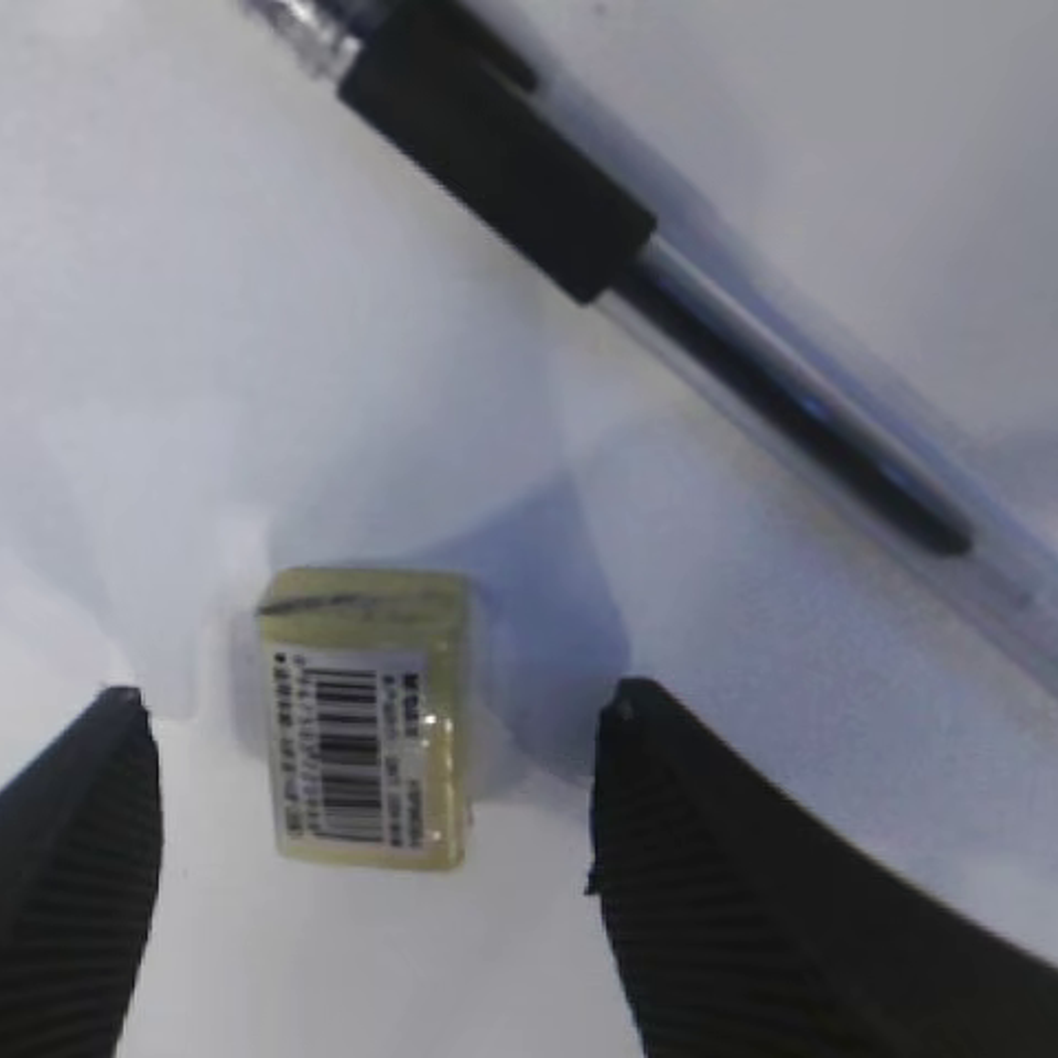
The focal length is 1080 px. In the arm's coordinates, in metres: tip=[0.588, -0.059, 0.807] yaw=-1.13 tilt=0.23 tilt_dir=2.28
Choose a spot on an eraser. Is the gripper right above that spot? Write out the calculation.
Eraser: at (360, 715)
Going straight down, the gripper lands at: (369, 714)
Gap right in the picture ≈ 0.000 m
Gap up in the picture ≈ 0.001 m
Picture right, in the arm's axes = (cos(yaw), sin(yaw)) = (cos(-1.13), sin(-1.13)) = (0.427, -0.904)
Picture up, in the arm's axes = (-sin(yaw), cos(yaw)) = (0.904, 0.427)
Move = gap right × picture right + gap up × picture up = 0.000 × (0.427, -0.904) + 0.001 × (0.904, 0.427) = (0.001, 0.000) m
New position = tip + move = (0.588, -0.059) + (0.001, 0.000) = (0.589, -0.059) m
Length of the move = √(0.001² + 0.000²) = 0.001 m
Lined up (within 0.02 m)? 0.001 < 0.02, so yes
